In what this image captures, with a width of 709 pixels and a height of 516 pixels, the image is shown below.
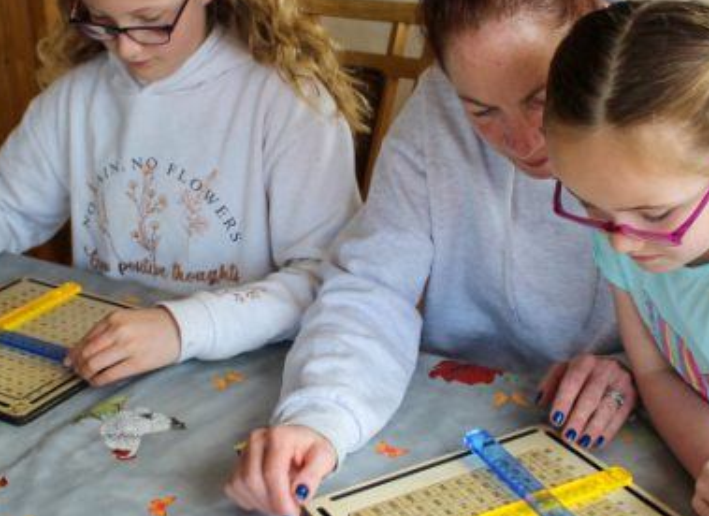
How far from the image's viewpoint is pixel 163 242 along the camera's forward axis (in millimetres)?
1622

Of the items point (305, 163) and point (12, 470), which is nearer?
point (12, 470)

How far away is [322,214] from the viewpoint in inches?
59.0

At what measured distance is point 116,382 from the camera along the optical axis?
4.02 feet

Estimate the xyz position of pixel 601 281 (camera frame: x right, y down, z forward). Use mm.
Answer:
(278, 26, 1293)

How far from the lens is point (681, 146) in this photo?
2.89 ft

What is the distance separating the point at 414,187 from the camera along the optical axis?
1.32 meters

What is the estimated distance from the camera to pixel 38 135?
168 cm

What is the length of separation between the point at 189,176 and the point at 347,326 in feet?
1.60

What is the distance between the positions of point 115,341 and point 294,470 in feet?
1.00

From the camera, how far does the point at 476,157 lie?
1289 mm

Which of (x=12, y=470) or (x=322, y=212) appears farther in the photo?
(x=322, y=212)

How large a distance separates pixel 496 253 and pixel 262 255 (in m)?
0.40

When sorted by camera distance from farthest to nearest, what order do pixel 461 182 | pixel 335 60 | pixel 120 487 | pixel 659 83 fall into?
pixel 335 60, pixel 461 182, pixel 120 487, pixel 659 83

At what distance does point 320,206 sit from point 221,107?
0.70 ft

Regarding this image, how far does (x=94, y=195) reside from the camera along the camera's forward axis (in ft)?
5.48

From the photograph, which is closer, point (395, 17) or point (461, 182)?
point (461, 182)

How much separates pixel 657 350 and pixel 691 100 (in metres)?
0.34

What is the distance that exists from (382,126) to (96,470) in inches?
33.5

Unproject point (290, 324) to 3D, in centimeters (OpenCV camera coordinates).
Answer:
(-7, 8, 132)

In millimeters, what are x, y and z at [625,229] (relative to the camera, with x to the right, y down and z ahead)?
(218, -23, 922)

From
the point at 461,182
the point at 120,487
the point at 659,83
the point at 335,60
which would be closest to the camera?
the point at 659,83

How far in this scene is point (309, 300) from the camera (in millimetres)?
1364
